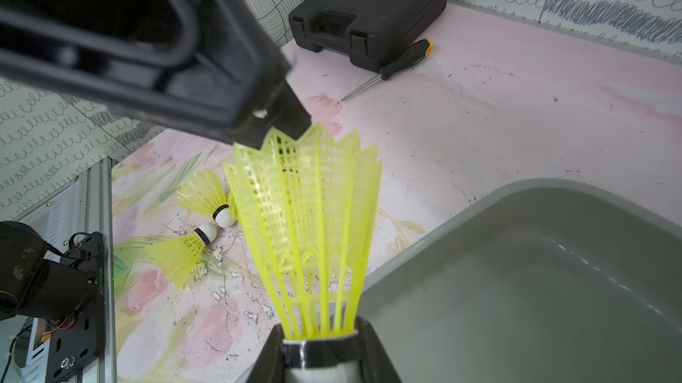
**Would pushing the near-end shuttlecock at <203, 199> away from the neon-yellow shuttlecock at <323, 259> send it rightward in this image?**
no

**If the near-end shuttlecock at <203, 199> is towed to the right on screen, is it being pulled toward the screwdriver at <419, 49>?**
yes

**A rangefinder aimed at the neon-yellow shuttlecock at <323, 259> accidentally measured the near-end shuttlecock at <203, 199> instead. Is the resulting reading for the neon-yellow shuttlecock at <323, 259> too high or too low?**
too high

